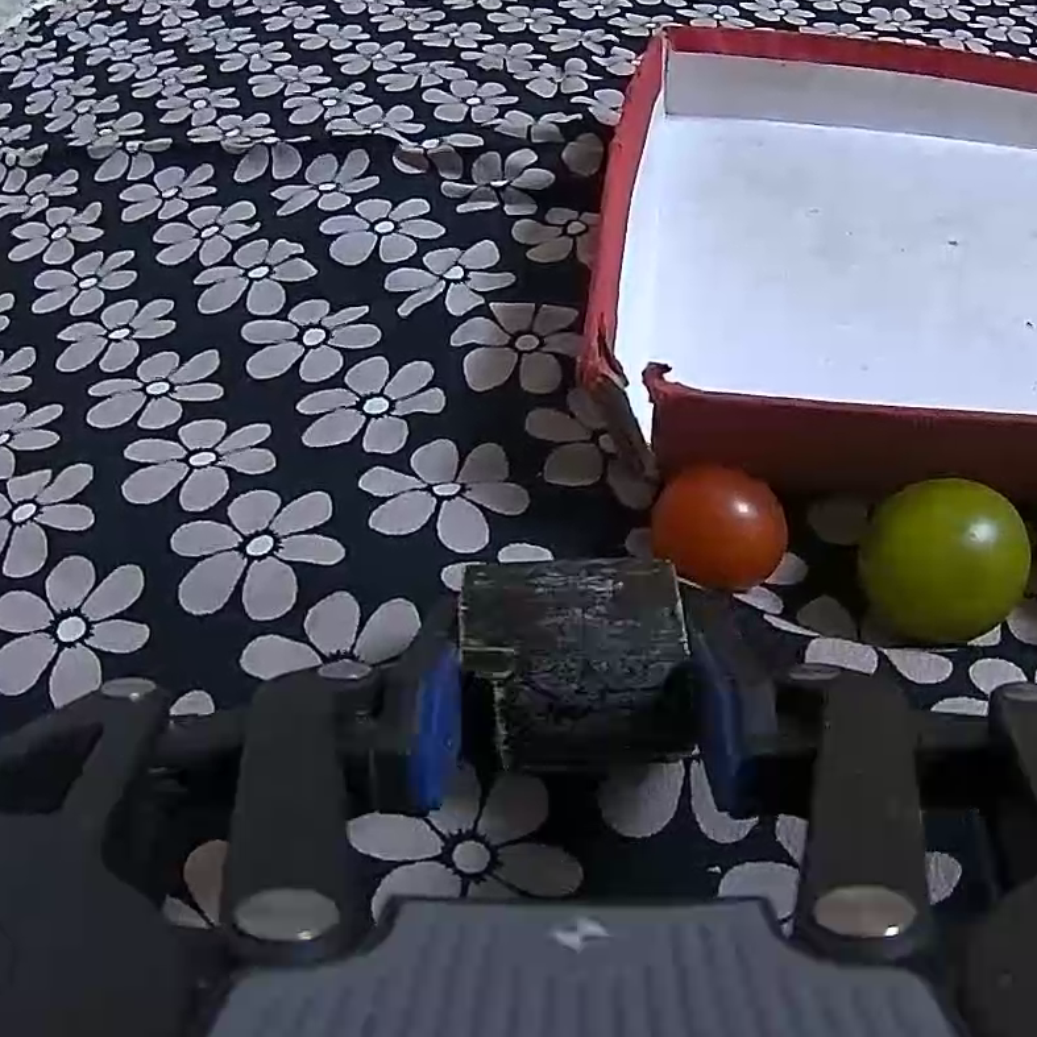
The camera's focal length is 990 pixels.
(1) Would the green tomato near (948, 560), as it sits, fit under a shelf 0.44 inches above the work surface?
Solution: No
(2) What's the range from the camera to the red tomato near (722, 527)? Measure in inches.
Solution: About 7.4 inches
